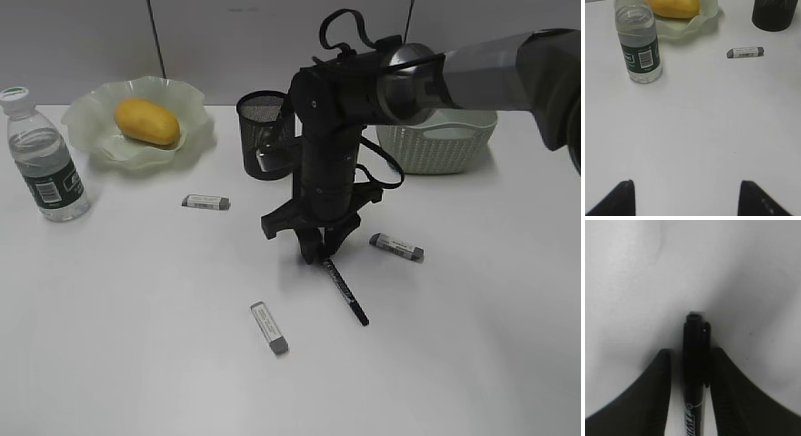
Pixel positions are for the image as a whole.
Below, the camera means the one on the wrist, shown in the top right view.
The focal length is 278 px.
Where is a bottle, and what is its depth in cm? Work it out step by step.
Location: (640, 42)
Edge pixels: (620, 43), (657, 38)
Span in pixels = sqrt((657 - 620)^2 + (43 - 38)^2) = 37 px
Actual span ≈ 5.7 cm
Depth = focal length * actual span / span in pixels = 278 * 5.7 / 37 = 42.8 cm
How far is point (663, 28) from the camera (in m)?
0.520
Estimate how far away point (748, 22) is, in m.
0.572
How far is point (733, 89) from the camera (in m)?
0.465
